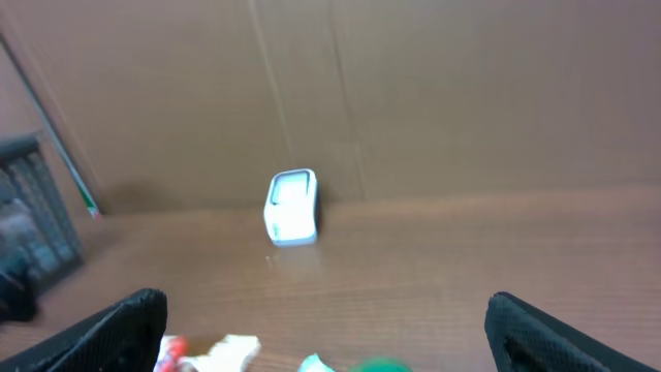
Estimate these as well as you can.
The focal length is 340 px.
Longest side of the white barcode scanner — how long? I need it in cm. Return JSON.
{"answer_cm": 14.6}

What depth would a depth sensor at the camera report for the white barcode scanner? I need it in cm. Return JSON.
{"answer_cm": 58.6}

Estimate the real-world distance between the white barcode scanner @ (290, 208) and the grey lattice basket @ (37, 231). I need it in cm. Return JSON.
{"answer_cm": 46.9}

